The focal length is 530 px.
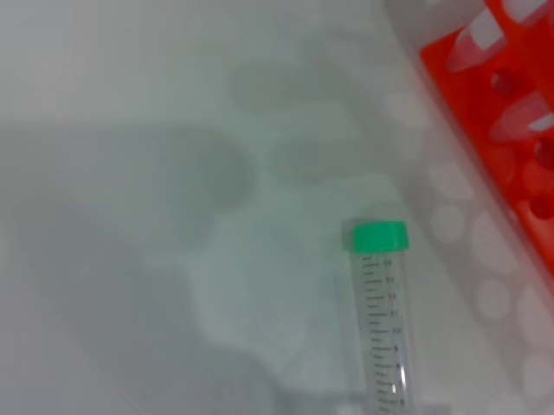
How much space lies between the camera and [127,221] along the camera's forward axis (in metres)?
0.202

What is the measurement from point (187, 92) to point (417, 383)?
0.151m

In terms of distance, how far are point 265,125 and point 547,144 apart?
11.6 cm

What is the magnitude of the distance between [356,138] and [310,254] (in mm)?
55

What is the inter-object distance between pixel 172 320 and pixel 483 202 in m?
0.144

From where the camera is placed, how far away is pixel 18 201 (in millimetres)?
195

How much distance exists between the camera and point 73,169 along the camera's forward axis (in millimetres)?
201

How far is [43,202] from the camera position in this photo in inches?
7.74

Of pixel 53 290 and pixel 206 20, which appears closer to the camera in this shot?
pixel 53 290

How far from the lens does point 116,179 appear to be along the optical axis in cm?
20.4

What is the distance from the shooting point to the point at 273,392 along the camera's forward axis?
0.202 m

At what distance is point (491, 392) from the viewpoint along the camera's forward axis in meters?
0.222

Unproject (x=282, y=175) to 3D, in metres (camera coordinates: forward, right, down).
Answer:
(0.219, 0.005, -0.014)

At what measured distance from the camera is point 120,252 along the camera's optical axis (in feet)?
0.654

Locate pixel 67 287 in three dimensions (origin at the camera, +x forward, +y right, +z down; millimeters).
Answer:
(193, -74, 28)

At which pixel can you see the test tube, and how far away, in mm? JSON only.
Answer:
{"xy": [381, 328], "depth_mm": 207}

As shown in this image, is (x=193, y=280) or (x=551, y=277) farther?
(x=551, y=277)
